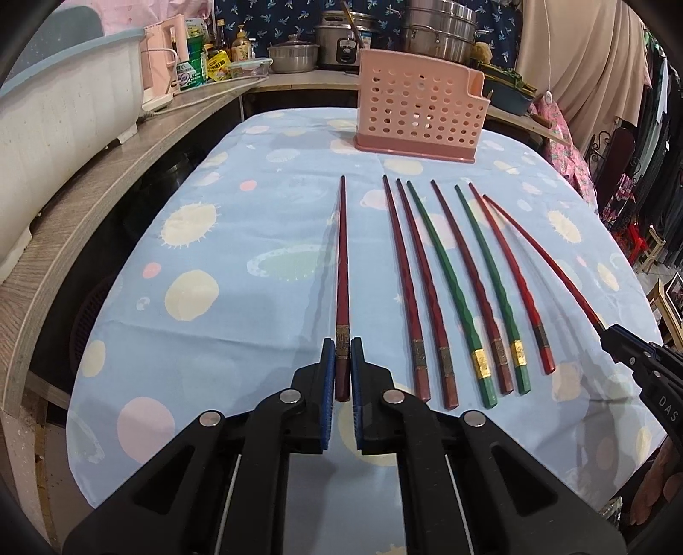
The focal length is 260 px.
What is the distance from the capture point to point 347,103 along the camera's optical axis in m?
0.64

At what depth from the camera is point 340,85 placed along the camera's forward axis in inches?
22.00

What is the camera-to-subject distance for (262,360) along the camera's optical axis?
0.493ft

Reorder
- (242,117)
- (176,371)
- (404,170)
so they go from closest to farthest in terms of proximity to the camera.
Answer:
(176,371)
(404,170)
(242,117)

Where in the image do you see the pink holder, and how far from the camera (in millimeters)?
(421, 115), 289 millimeters

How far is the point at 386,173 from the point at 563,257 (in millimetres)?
236

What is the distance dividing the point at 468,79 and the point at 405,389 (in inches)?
14.13

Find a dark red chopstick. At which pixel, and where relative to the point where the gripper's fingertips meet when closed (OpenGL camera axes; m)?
(342,256), offset (0.001, 0.050, -0.069)

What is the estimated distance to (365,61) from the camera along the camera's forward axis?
23.8 cm

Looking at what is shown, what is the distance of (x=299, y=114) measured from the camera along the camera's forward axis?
1.484 ft

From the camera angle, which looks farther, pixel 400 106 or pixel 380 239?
pixel 400 106

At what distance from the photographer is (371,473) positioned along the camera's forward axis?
11.0 cm

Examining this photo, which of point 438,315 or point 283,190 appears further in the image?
point 283,190

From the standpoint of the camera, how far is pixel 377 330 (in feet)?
0.55

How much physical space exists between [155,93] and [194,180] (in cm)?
41.1

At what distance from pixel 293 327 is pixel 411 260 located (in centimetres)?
10.6

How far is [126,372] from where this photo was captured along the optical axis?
0.430 feet

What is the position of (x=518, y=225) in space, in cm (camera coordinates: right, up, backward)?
(19.8, 5.7, -24.2)

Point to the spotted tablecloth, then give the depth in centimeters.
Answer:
[192,342], 15.4 centimeters

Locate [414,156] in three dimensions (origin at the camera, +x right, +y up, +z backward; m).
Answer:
(0.101, 0.167, -0.329)
